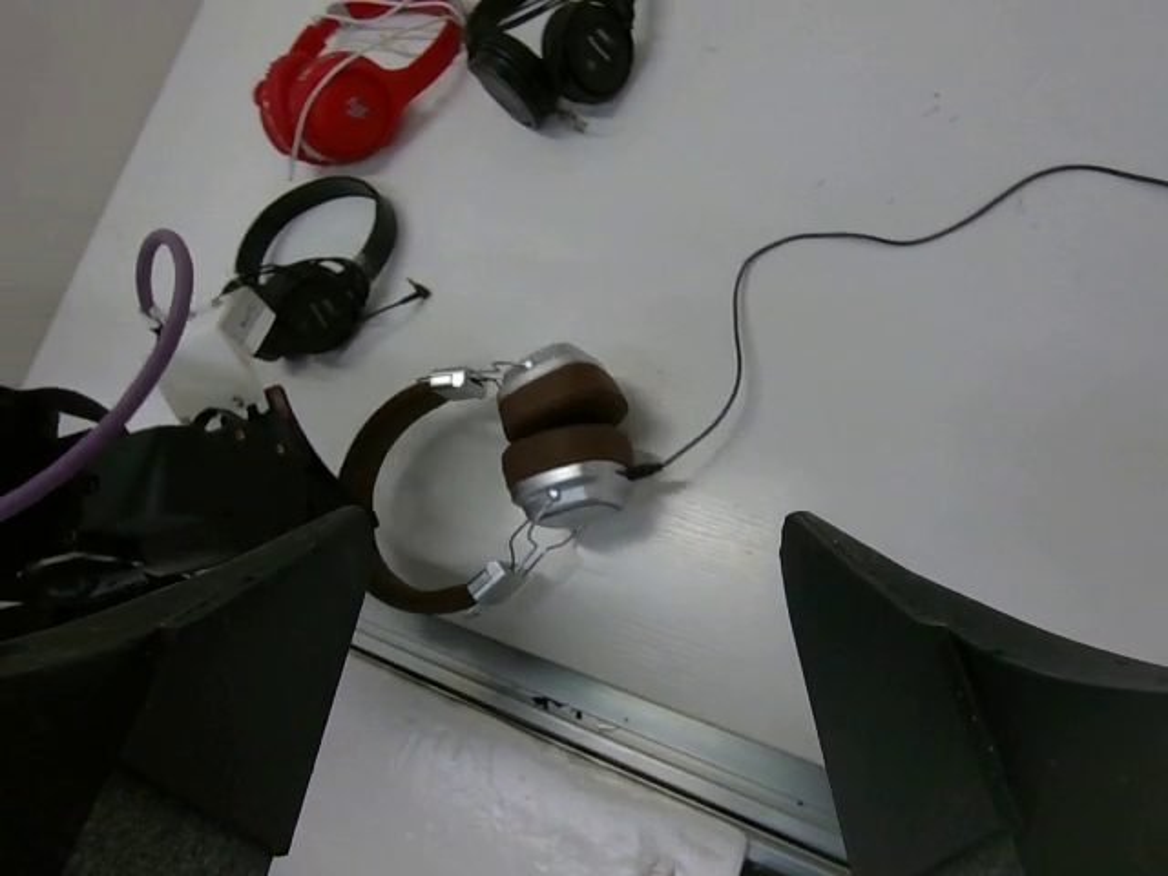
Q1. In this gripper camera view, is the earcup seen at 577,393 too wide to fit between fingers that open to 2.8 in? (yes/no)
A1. no

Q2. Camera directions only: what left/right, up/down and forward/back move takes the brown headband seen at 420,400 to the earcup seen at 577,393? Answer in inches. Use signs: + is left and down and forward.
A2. -4.3, +0.0, -2.9

